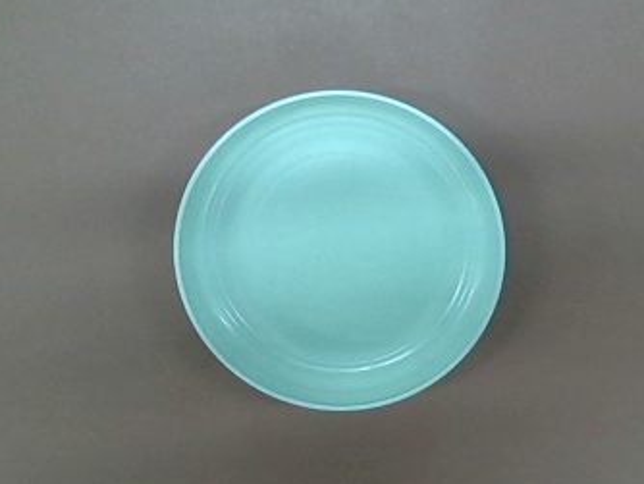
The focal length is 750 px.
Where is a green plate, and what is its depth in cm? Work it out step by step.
Position in the image: (342, 247)
Opposite edges: (174, 250), (504, 250)
Size in the image = 504 - 174 = 330 px
Real size: about 19.7 cm
Depth = focal length * real size / size in the image = 750 * 19.7 / 330 = 44.8 cm
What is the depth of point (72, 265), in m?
0.469
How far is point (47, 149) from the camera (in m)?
0.449
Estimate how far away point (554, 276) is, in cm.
47.9
